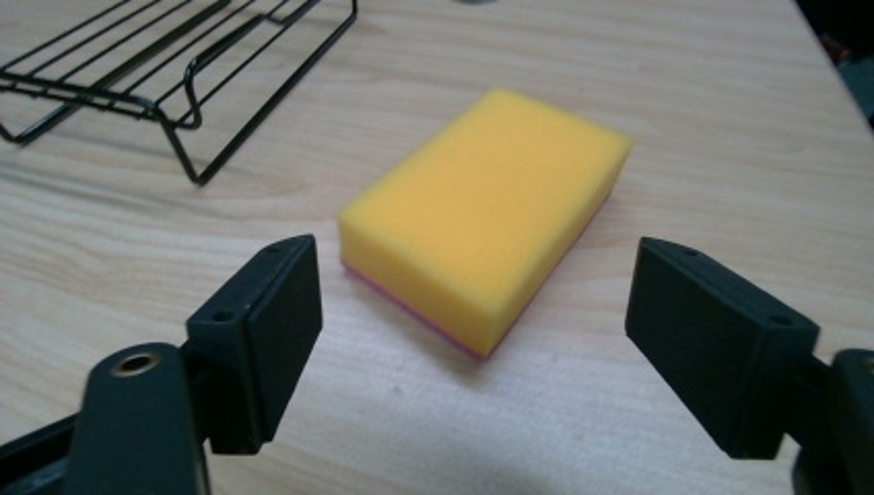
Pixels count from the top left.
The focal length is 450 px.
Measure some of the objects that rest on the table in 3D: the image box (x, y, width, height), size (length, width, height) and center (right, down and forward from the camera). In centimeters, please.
- yellow sponge: [338, 89, 293, 270]; [10.7, 6.8, 3.2]; [2.3, -1.5, 18.0] cm

